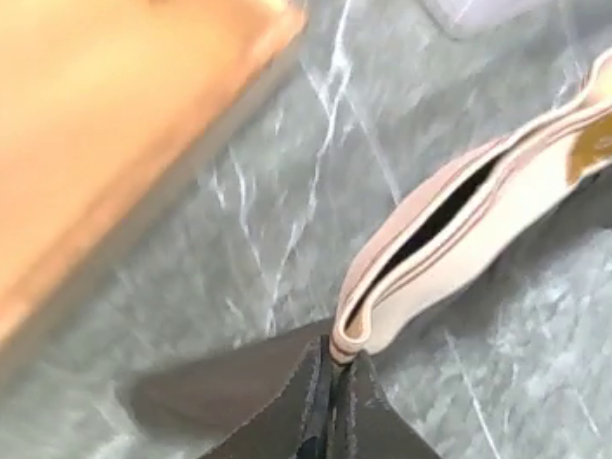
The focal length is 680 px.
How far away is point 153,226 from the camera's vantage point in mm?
403

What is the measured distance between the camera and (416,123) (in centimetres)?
48.8

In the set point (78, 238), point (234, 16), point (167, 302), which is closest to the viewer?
point (78, 238)

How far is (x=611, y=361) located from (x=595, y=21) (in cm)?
31.5

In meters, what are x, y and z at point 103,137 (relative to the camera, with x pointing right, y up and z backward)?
(-0.118, 0.053, -0.415)

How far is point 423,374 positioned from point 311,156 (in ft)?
0.522

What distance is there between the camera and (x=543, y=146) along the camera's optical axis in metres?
0.176

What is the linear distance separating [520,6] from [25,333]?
0.406 meters

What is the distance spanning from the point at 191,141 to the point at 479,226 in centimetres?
23.6

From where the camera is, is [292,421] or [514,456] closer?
[292,421]

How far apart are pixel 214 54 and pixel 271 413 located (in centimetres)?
38.8

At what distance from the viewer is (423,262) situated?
0.157 m

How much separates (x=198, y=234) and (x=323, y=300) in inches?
3.29

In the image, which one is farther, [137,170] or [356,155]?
[356,155]

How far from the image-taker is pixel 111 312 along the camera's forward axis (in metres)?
0.377

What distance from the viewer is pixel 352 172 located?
456mm

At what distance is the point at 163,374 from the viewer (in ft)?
1.209

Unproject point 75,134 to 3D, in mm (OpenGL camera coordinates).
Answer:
(-133, 55, -411)

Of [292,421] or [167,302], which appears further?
[167,302]

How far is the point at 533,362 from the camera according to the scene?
1.410ft

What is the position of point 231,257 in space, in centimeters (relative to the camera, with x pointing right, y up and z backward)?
(-4.3, -1.7, -40.8)

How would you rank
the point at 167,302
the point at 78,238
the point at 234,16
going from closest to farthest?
the point at 78,238
the point at 167,302
the point at 234,16

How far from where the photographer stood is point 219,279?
0.400 meters
